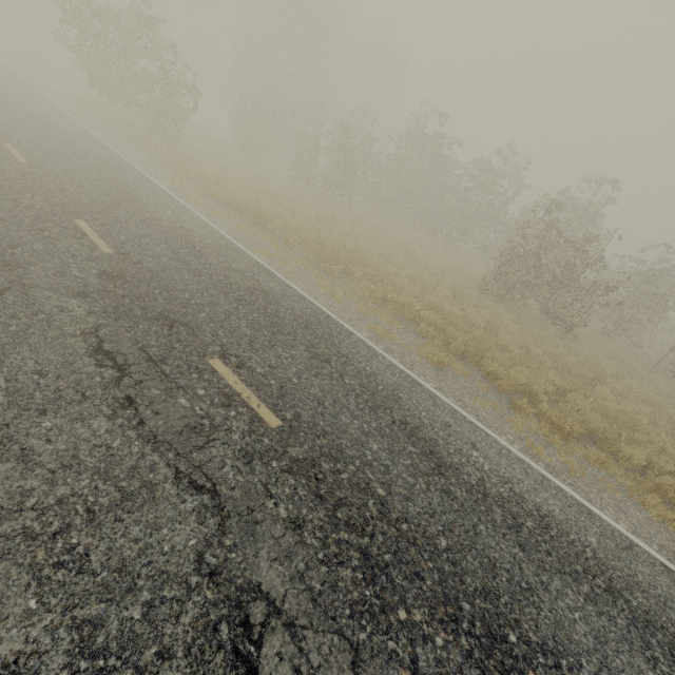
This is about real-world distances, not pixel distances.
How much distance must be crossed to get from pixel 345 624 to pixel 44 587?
2.35m

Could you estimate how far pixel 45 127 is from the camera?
468 inches

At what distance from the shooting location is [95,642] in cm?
233

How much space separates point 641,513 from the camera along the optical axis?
21.0 ft

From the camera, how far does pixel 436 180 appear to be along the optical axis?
2539cm

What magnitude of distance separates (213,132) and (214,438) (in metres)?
33.2

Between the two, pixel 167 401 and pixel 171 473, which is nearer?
pixel 171 473

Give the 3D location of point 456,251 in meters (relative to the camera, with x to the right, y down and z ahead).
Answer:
(7.86, -5.69, 22.34)

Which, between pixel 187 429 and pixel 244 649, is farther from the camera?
pixel 187 429

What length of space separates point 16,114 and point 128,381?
14.2 metres

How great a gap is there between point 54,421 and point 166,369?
4.33 ft

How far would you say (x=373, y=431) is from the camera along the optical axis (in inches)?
200

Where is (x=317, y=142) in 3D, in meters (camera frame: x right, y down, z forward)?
(-1.22, -12.19, 21.14)

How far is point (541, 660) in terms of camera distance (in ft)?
10.7

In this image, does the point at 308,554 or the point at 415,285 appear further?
the point at 415,285

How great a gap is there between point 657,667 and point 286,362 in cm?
575

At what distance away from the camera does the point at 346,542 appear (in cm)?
351

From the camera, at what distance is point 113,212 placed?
8078 millimetres

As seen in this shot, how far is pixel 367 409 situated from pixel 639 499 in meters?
5.94

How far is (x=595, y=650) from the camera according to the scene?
355 centimetres

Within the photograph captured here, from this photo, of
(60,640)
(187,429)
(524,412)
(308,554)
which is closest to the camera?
(60,640)

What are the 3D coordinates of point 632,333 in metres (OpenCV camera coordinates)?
(15.11, -0.19, 17.30)

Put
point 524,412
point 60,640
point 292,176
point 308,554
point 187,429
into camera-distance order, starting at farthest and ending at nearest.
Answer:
point 292,176 → point 524,412 → point 187,429 → point 308,554 → point 60,640
